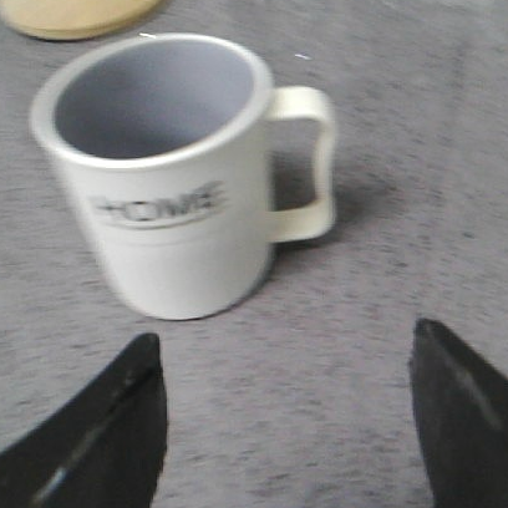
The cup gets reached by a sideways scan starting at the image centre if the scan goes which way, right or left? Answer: left
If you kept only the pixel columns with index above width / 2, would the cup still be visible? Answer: no
